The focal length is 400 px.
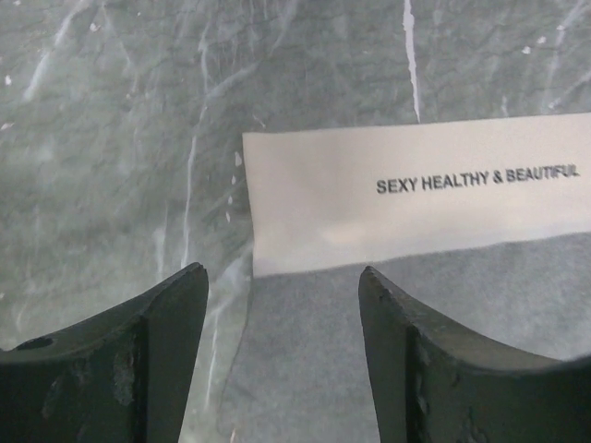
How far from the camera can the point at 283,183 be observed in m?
0.213

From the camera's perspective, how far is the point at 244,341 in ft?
0.735

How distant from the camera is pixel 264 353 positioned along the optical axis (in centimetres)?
22.7

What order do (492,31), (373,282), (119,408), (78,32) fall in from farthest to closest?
1. (492,31)
2. (78,32)
3. (373,282)
4. (119,408)

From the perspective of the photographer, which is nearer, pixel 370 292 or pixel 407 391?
pixel 407 391

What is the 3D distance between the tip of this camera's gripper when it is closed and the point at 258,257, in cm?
7.0

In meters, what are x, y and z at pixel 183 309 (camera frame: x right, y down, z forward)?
(-0.033, 0.026, 0.117)

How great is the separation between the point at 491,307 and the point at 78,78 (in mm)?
262

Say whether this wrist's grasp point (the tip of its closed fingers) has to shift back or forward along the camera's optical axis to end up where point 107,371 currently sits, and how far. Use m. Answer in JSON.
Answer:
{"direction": "back", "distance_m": 0.078}

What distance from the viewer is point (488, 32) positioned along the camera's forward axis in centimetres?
21.8

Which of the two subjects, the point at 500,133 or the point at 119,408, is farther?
the point at 500,133

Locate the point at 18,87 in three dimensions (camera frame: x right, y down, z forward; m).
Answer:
(-0.130, -0.063, 0.185)

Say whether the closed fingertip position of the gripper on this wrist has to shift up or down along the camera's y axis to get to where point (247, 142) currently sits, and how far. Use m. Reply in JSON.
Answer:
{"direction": "up", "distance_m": 0.059}

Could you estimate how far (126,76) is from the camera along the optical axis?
0.192 m

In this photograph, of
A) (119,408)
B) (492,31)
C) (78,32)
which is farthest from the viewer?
(492,31)

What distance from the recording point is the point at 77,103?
0.191 meters

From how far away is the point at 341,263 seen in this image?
0.226m

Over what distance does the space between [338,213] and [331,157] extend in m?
0.031

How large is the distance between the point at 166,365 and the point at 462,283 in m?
0.192

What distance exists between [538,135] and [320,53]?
0.138 metres

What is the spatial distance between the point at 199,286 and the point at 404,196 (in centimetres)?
13.5

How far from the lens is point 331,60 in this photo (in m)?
0.207

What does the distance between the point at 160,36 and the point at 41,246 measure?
0.392 feet

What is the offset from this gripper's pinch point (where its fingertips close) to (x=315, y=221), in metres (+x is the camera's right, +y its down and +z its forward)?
(0.016, -0.019, 0.070)

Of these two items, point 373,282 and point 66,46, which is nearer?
point 373,282

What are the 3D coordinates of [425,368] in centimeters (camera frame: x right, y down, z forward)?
(2.4, 2.7, 7.2)

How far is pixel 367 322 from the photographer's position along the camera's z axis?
132 millimetres
